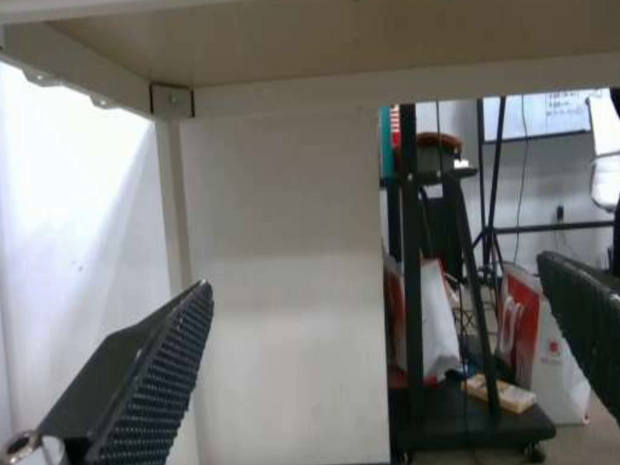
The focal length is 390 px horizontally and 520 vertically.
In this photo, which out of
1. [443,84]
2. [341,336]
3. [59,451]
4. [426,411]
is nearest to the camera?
[59,451]

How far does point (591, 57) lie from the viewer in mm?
682

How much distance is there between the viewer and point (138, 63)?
0.633 m

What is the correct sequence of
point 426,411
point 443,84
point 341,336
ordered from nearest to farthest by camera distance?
point 443,84 → point 341,336 → point 426,411

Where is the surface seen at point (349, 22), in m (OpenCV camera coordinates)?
(0.053, -0.206, 0.520)

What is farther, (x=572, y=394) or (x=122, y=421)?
(x=572, y=394)

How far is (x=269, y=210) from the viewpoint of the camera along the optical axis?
89.6 cm

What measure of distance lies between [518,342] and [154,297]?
1.033 m

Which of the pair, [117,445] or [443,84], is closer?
[117,445]

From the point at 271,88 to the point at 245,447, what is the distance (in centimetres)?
61.6

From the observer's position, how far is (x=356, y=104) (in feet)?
2.447

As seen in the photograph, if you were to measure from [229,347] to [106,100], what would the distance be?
477 mm

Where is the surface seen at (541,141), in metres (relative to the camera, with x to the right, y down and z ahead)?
(1.659, -0.491, 2.711)

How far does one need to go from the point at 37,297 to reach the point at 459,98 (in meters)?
0.995

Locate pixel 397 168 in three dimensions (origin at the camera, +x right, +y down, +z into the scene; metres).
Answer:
(0.231, -0.124, 1.030)

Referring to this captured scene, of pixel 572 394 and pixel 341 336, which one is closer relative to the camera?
pixel 341 336

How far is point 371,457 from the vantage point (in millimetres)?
902

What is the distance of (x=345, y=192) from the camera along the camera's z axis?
87.9 cm

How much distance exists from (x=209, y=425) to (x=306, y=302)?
0.321 meters

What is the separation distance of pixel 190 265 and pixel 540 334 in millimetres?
933

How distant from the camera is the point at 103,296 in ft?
3.103

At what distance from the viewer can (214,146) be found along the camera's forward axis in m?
0.900

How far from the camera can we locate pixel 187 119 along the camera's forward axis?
777mm
